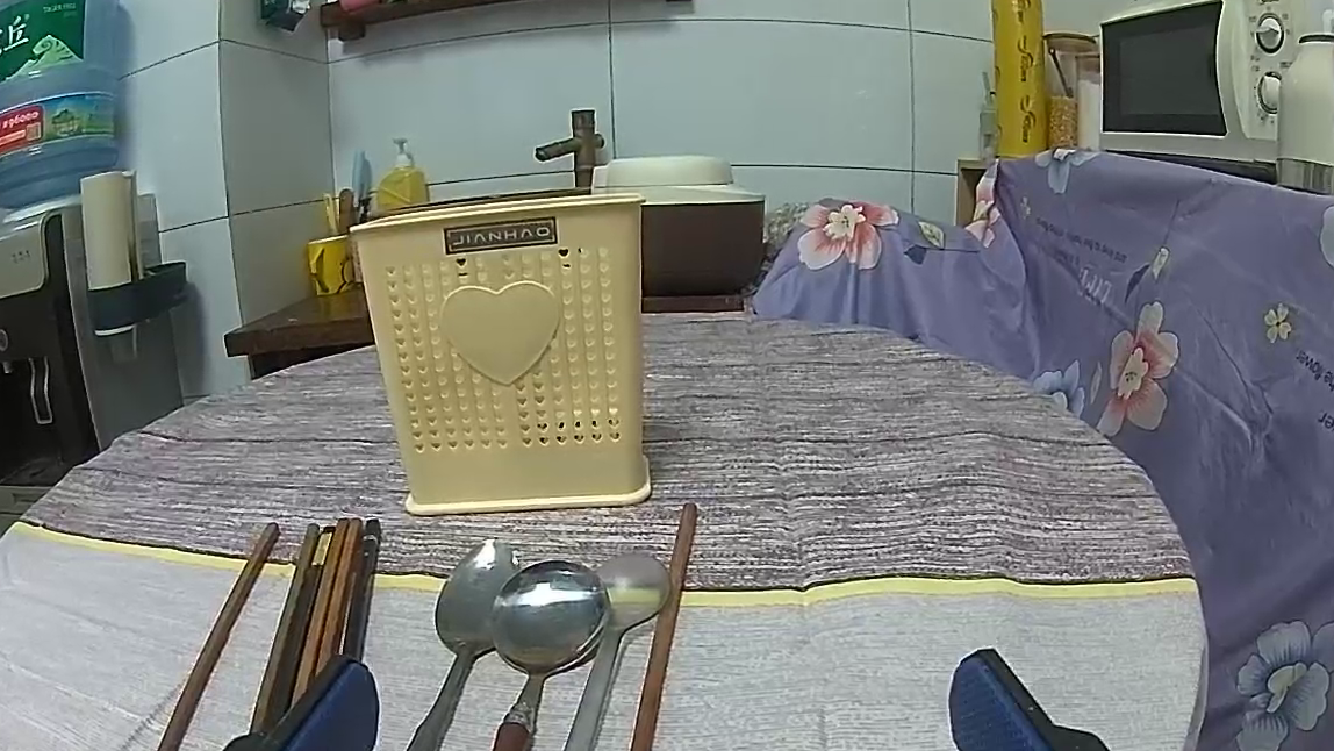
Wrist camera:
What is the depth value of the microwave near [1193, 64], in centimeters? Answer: Looks like 64cm.
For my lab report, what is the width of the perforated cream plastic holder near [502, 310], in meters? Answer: 0.13m
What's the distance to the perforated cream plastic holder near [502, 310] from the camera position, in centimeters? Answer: About 33cm.
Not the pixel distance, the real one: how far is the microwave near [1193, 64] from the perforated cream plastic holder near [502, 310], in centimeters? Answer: Approximately 94cm.
